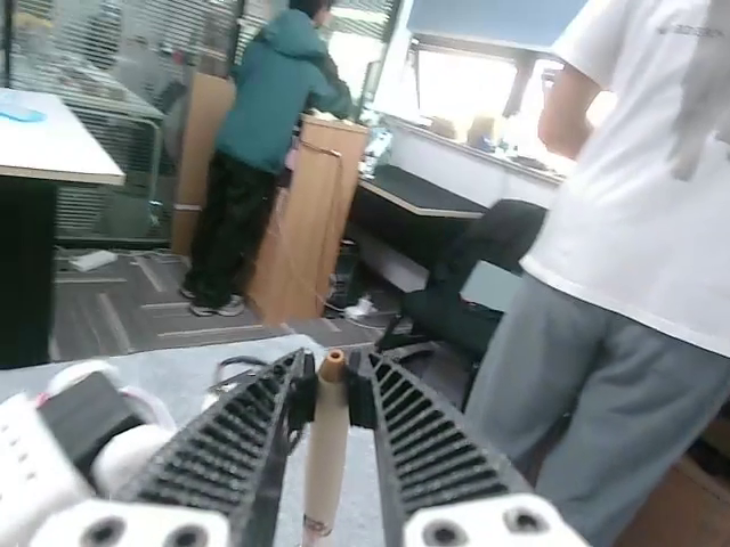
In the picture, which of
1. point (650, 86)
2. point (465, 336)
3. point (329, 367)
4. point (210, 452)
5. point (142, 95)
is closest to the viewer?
point (210, 452)

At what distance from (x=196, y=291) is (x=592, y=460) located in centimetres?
162.1

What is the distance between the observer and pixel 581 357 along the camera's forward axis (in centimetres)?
76.8

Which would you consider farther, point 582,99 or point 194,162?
point 194,162

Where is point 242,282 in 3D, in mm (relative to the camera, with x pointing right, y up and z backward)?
(-488, -56, -2183)

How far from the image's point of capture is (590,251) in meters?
0.723

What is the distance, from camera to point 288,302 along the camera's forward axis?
2.092 meters

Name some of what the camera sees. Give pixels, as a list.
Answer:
- pencil (325, 457)

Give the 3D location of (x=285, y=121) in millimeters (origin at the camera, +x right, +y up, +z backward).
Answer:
(-250, 510, -1791)

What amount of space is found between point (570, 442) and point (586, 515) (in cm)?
11.0

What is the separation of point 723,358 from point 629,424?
0.156 meters

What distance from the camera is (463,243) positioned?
181.2 centimetres

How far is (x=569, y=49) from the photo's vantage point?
691 mm

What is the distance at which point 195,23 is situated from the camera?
222.0 centimetres

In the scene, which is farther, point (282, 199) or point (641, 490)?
point (282, 199)

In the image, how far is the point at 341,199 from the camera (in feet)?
6.602

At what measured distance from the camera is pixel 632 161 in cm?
66.9

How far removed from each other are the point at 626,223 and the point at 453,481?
2.252ft
